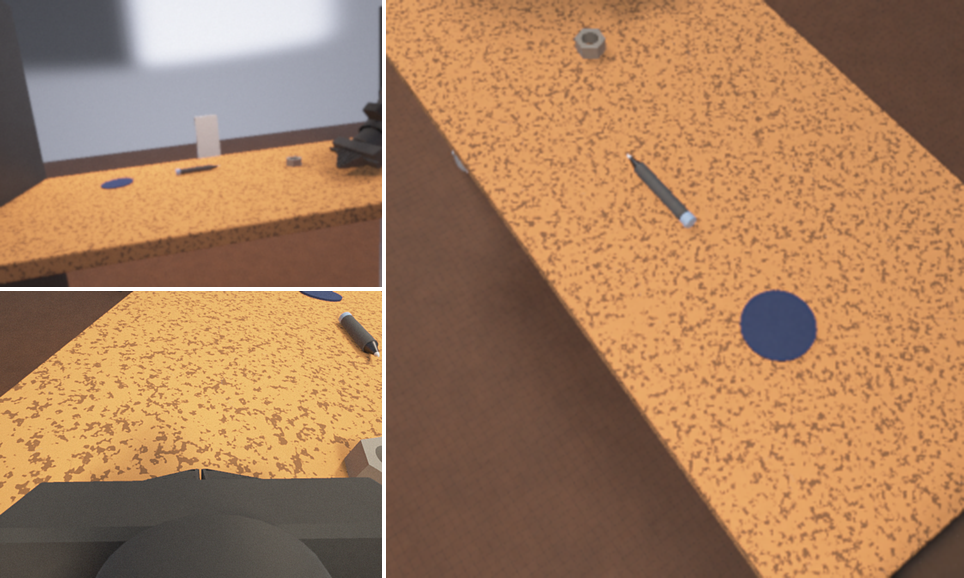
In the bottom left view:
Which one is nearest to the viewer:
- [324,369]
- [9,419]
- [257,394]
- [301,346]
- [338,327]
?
[9,419]

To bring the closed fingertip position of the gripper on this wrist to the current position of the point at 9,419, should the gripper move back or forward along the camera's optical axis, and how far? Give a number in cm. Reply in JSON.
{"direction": "forward", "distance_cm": 3.4}

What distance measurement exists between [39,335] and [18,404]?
5.457 ft

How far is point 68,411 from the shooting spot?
181mm

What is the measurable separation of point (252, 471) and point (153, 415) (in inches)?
3.32

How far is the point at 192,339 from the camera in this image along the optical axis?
291 millimetres

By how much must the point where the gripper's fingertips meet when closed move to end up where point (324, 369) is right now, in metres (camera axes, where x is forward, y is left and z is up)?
(0.143, -0.145, 0.095)

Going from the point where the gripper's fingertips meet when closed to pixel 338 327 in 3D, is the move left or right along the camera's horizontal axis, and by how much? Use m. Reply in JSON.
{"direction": "right", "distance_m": 0.227}

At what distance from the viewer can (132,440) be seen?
0.168 m

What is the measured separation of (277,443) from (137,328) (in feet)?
0.707

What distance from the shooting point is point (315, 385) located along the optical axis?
24.9 cm

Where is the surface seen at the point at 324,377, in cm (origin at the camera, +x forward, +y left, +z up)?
(26.3, -14.3, 6.0)

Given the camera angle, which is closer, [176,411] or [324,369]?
[176,411]

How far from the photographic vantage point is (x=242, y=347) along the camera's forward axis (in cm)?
29.1

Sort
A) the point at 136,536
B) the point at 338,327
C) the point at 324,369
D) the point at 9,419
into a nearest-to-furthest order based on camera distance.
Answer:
the point at 136,536
the point at 9,419
the point at 324,369
the point at 338,327

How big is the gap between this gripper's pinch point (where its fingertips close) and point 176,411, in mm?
76

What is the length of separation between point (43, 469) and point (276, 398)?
7.53 inches

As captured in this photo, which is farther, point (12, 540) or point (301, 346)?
point (301, 346)

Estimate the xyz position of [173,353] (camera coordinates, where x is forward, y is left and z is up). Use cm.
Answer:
(26.1, 1.8, 8.5)

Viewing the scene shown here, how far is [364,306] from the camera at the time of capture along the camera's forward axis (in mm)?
495

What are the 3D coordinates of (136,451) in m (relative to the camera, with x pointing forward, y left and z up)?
(0.162, 0.036, -0.011)

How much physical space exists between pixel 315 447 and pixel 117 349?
20.7cm

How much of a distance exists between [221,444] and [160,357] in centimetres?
12.5

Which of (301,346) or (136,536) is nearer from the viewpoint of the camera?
(136,536)

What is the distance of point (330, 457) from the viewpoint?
7.06 inches

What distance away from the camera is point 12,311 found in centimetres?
170.6

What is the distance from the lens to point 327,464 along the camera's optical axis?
0.174m
